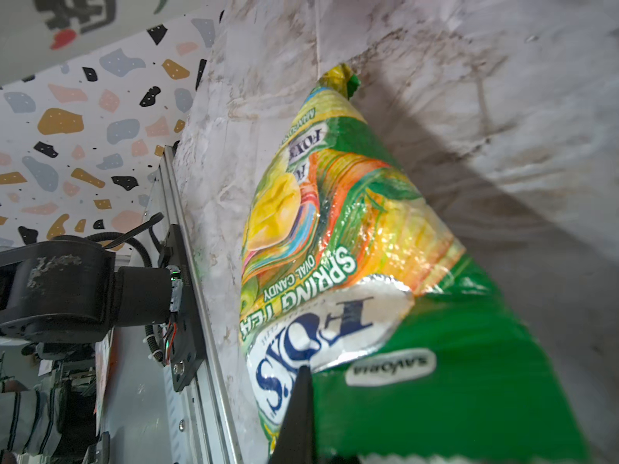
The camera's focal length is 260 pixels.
(1) From the point at (335, 260), how far is the point at (618, 126), in millimeters? Answer in JSON.
Solution: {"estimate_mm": 96}
(2) How far do you reckon the point at (489, 139) is from the point at (174, 148), in millimeters? Answer in JSON.
Solution: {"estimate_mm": 552}
(3) Work out how far the point at (489, 139) is from the camera's viewpoint. Use millimeters. Answer in JSON.
Solution: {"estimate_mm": 103}
(4) Does the point at (335, 260) appear deeper in the image than the point at (79, 248)? Answer in JSON.
Solution: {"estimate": false}
(5) How far back from the lens is the point at (174, 148), in millimeters? Answer in JSON.
Solution: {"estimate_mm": 521}
(6) Find the depth of the point at (618, 126). Use millimeters. Answer in JSON.
Solution: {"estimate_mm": 78}
(7) How far back from the lens is the point at (549, 270), in millimeters? Answer in JSON.
Solution: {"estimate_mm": 85}
